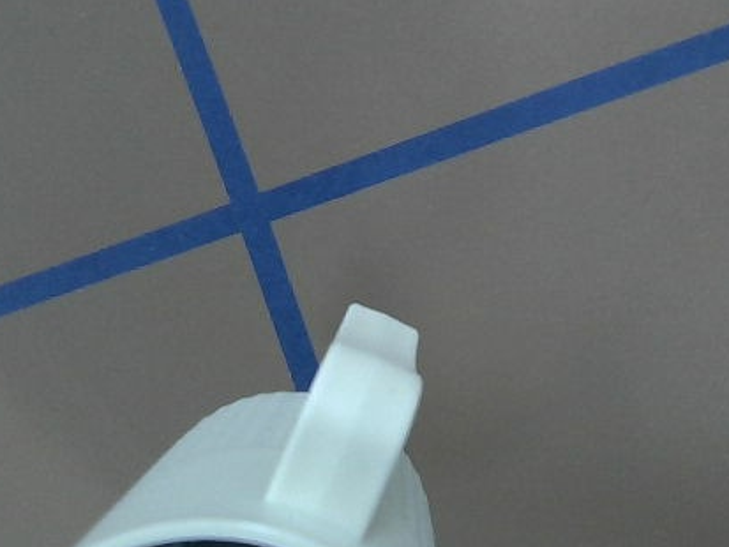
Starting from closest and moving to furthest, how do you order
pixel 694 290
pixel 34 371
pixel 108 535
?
pixel 108 535, pixel 694 290, pixel 34 371

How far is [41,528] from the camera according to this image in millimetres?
284

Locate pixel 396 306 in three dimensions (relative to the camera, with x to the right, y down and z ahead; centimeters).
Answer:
(1.0, 1.0, 26.0)

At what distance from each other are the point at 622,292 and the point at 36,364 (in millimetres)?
194

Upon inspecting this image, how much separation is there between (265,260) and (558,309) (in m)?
0.094

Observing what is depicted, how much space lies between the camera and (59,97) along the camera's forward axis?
0.267 m

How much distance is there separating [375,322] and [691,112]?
0.121 m

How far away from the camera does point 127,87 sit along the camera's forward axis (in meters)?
0.264

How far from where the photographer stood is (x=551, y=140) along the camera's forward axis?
249 millimetres

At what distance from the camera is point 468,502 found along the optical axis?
0.864ft

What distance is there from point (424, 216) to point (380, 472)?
125 millimetres

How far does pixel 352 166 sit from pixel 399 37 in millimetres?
43

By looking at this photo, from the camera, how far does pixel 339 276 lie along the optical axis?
0.858 ft

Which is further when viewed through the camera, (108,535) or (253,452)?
(253,452)

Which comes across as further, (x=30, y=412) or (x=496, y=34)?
(x=30, y=412)

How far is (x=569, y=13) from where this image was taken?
0.801 feet

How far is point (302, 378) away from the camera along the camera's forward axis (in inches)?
10.51

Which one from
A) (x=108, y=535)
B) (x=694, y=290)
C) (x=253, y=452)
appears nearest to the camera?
(x=108, y=535)

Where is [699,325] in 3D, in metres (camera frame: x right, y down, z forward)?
(0.102, 0.016, 0.248)

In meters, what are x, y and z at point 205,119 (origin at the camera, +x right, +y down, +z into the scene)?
(-0.051, -0.050, 0.262)

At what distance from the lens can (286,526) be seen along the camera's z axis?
13.7 cm

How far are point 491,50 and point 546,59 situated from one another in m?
0.017

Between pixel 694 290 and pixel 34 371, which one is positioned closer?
pixel 694 290
